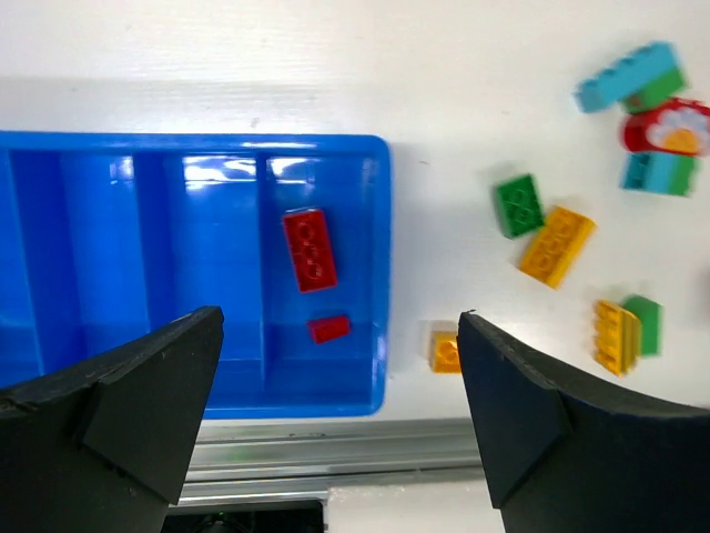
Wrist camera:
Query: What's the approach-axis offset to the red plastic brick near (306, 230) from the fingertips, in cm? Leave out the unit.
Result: 16.2
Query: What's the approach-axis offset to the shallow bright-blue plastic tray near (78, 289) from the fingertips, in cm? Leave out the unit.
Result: 13.6
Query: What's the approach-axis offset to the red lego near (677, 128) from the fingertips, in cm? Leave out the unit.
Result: 22.1
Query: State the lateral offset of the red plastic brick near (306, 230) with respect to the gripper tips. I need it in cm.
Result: 3.4 left
